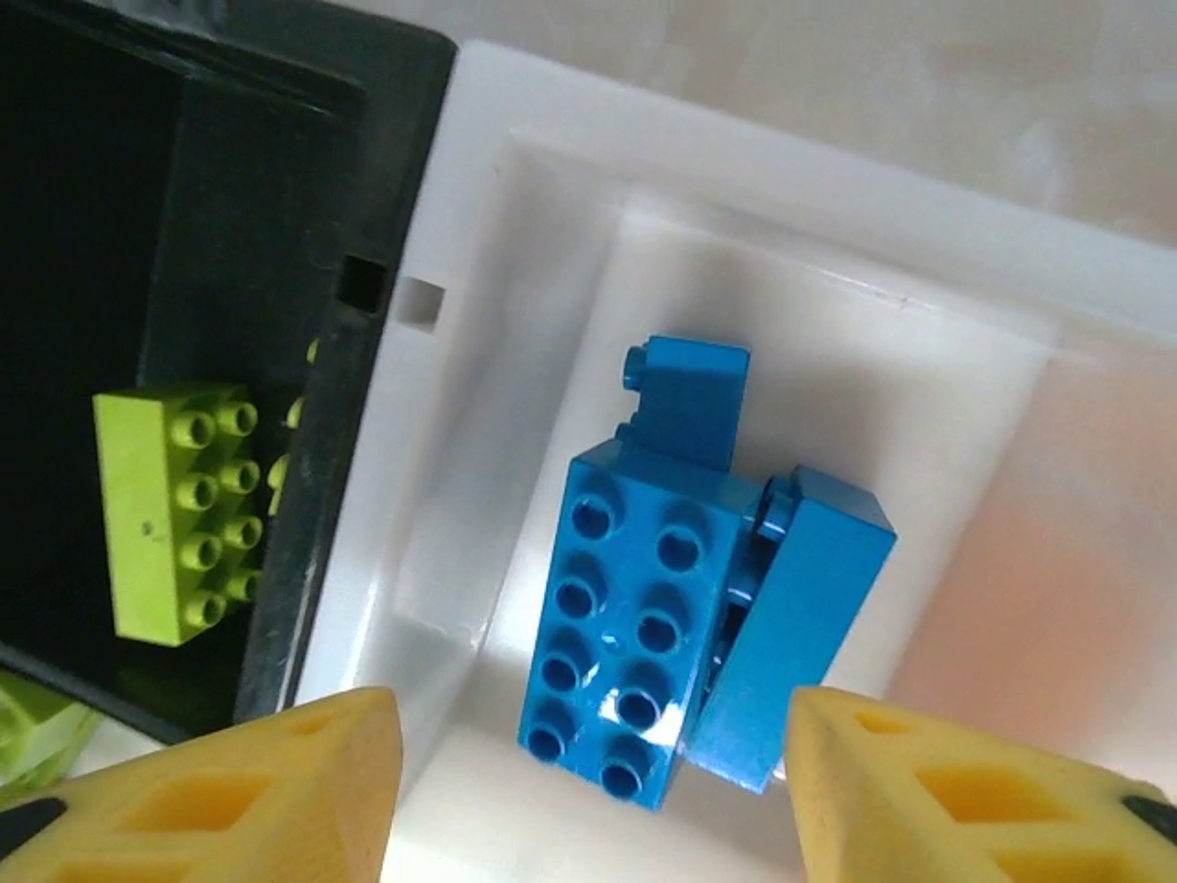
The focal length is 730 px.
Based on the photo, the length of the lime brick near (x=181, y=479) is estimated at 64 mm.
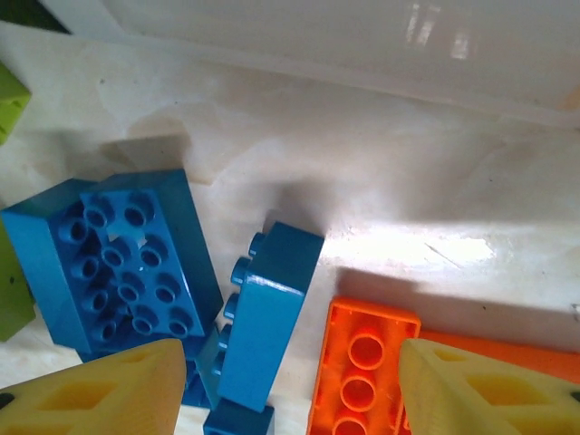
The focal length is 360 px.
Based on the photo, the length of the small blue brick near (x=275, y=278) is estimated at 70 mm.
